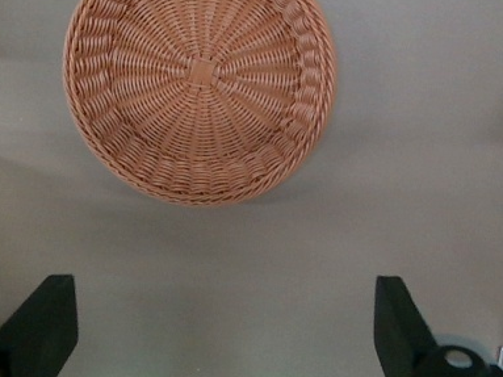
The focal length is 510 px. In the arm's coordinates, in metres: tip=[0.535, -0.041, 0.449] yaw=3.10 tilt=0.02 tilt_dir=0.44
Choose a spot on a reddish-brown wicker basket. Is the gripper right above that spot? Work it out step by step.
Reddish-brown wicker basket: at (198, 67)
Going straight down, the gripper lands at: (261, 100)
Offset right in the picture: about -0.073 m
Offset up in the picture: about 0.039 m
Picture right, in the arm's axes = (cos(yaw), sin(yaw)) = (cos(3.10), sin(3.10)) = (-0.999, 0.042)
Picture up, in the arm's axes = (-sin(yaw), cos(yaw)) = (-0.042, -0.999)
Move = offset right * picture right + offset up * picture up = -0.073 * (-0.999, 0.042) + 0.039 * (-0.042, -0.999) = (0.071, -0.042) m
New position = tip + move = (0.535, -0.041) + (0.071, -0.042) = (0.606, -0.083) m
Distance to move = sqrt(0.071^2 + (-0.042)^2) = 0.082 m
Lined up (within 0.02 m)? 0.082 >= 0.02, so no
